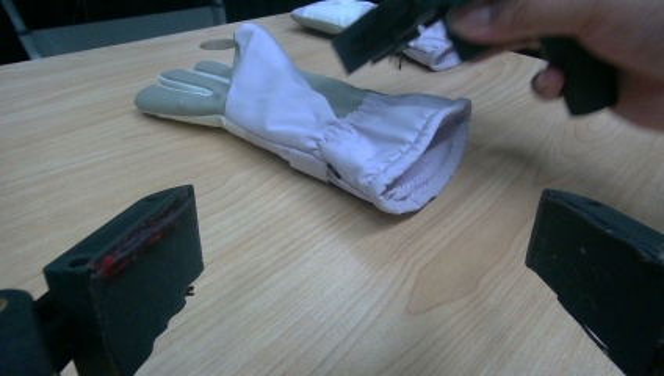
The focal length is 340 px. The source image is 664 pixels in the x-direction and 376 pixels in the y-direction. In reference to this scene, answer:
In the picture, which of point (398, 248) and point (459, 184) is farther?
point (459, 184)

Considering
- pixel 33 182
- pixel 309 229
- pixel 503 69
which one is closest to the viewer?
pixel 309 229

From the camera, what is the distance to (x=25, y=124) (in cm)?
26.0

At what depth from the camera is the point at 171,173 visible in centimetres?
21.2

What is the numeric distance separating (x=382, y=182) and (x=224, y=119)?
0.127m

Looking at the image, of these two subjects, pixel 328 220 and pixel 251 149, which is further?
pixel 251 149

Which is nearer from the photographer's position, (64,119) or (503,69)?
(64,119)

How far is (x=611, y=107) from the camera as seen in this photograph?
0.175 metres

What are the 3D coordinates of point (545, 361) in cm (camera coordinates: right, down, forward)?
(7.9, 6.4, 12.3)

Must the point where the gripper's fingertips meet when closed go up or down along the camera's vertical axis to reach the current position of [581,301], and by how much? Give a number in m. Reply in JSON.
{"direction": "down", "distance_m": 0.019}

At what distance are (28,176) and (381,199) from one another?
217 mm

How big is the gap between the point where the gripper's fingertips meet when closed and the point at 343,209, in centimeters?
7.6

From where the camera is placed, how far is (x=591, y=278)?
0.237 ft

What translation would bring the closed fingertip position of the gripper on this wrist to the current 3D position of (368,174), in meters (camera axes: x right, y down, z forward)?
(0.008, -0.013, 0.053)

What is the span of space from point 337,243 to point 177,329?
0.256ft

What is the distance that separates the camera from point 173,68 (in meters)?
0.361

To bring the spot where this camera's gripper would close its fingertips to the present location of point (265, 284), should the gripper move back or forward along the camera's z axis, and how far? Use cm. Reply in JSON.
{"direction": "forward", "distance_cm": 3.6}

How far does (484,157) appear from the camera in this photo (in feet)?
0.754

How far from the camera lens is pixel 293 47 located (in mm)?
412

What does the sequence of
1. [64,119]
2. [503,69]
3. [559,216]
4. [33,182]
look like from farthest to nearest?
[503,69], [64,119], [33,182], [559,216]

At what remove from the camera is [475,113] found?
27.9 centimetres

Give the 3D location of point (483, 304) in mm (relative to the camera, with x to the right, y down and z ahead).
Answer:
(64, 49, 142)

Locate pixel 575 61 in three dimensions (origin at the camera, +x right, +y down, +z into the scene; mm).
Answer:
(121, -62, 166)

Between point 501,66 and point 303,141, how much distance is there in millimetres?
284

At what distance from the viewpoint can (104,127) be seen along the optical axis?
258 millimetres

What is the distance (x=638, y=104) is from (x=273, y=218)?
19.0 centimetres

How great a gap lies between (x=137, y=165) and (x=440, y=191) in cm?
19.2
